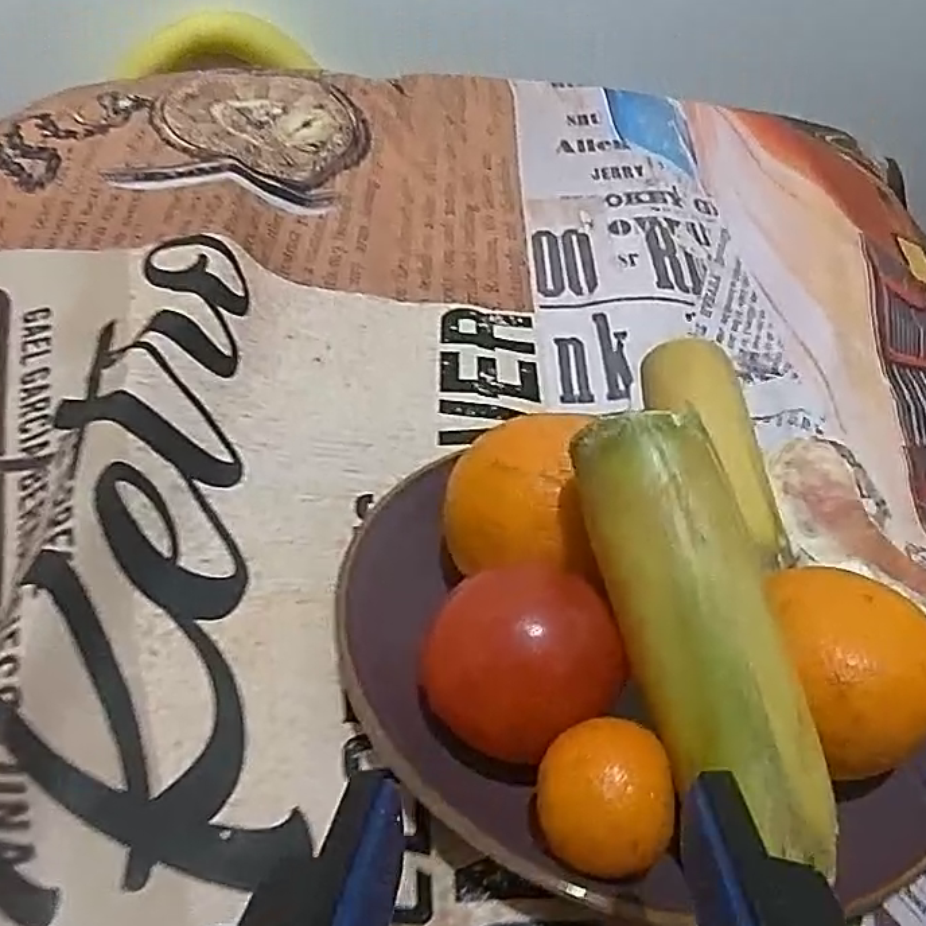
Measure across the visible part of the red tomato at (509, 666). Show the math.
Physical size: about 4.6 cm
Endpoints: (437, 720), (602, 598)
Size in pixels = sqrt((602 - 437)^2 + (720 - 598)^2) = 205 px
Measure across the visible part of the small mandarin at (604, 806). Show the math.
Physical size: about 3.4 cm
Endpoints: (604, 718), (604, 880)
Size in pixels = 880 - 718 = 162 px
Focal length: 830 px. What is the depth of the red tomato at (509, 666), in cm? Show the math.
Depth = focal length * physical size / size in pixels = 830 * 4.6 / 205 = 18.6 cm
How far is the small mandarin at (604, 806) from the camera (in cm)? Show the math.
Depth = focal length * physical size / size in pixels = 830 * 3.4 / 162 = 17.4 cm
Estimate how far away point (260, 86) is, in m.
0.417
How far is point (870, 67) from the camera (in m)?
1.223
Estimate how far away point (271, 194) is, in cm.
36.2
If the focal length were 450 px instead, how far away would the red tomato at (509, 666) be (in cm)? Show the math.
Depth = focal length * physical size / size in pixels = 450 * 4.6 / 205 = 10.1 cm
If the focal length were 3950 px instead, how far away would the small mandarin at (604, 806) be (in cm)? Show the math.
Depth = focal length * physical size / size in pixels = 3950 * 3.4 / 162 = 82.9 cm
